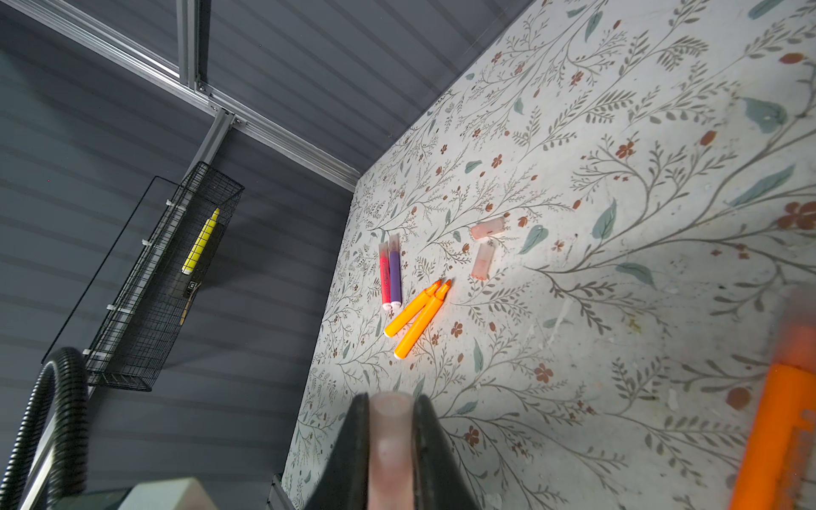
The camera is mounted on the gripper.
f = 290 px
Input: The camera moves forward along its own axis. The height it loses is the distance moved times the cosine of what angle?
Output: 60°
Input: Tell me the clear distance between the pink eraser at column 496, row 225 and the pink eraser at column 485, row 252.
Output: 1.3cm
